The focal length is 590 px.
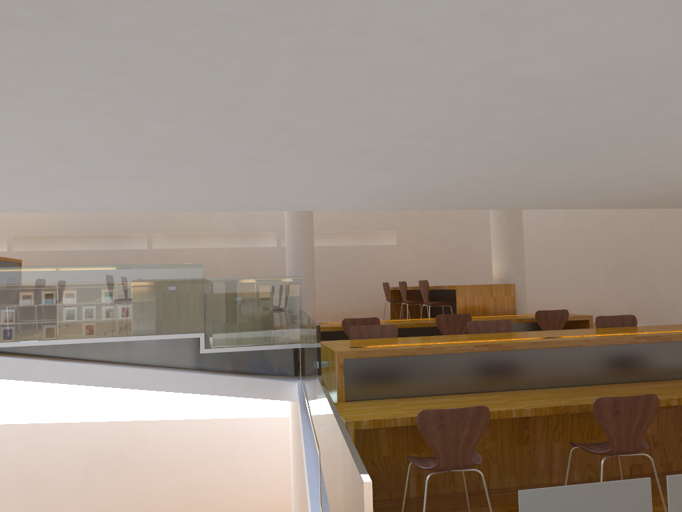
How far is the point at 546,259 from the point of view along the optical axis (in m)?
9.96

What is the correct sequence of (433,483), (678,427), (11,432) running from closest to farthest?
(433,483) < (678,427) < (11,432)

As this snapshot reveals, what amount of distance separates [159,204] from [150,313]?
16.8 ft

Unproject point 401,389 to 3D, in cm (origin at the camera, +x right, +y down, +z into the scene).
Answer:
(38, 84, 375)

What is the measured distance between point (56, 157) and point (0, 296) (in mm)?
5853

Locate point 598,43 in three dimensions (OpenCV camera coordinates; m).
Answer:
(0.26, -0.21, 0.60)

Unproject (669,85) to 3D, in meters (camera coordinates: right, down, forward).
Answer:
(0.41, -0.21, 0.73)

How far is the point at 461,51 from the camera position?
1.99ft

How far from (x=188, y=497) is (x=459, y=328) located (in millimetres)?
6374

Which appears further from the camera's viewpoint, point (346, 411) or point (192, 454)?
point (192, 454)

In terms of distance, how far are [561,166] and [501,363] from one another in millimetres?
2861

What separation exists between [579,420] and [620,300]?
4.77m

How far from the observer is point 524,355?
391 cm

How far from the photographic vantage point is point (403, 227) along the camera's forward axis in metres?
10.9

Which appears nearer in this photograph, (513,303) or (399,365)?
(399,365)

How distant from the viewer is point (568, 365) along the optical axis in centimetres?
396

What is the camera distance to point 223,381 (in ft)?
21.3

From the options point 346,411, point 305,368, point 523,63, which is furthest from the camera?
point 305,368

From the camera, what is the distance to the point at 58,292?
6.16 metres

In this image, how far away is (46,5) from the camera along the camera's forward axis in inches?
19.0

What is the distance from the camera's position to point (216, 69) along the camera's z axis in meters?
0.63

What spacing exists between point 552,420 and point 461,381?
2.18ft

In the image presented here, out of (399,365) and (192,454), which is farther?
(192,454)
